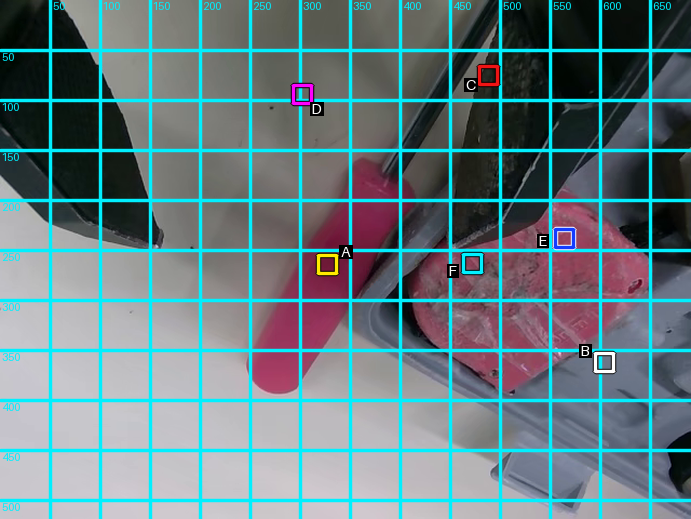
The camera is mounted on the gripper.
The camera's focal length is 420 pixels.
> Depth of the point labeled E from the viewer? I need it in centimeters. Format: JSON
{"value_cm": 10.8}
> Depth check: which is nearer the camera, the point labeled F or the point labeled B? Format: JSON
{"value": "point labeled F"}
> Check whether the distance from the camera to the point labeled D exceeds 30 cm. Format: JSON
{"value": false}
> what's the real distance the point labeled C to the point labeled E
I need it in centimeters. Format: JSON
{"value_cm": 5.4}
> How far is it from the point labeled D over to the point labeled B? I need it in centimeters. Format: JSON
{"value_cm": 13.6}
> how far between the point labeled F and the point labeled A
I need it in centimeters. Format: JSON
{"value_cm": 4.2}
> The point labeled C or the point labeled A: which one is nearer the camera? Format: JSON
{"value": "point labeled C"}
